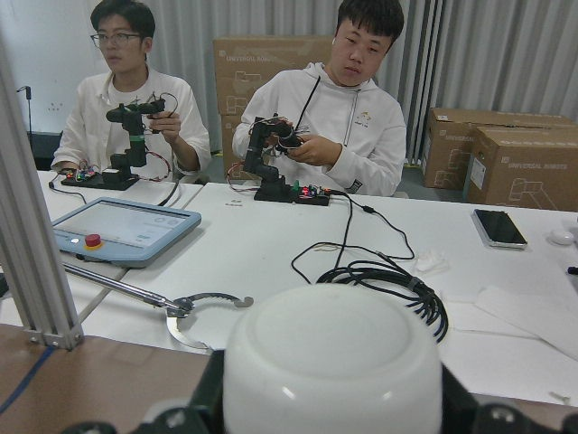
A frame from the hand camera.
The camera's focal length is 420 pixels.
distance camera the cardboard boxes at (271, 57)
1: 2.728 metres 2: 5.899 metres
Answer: 1
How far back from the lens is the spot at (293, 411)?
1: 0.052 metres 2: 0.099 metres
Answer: 2
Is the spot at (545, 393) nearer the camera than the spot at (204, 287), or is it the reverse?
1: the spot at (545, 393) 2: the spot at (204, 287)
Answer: 1
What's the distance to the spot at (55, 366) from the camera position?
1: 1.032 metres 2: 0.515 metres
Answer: 2
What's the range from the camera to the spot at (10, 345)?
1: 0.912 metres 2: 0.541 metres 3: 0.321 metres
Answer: 2
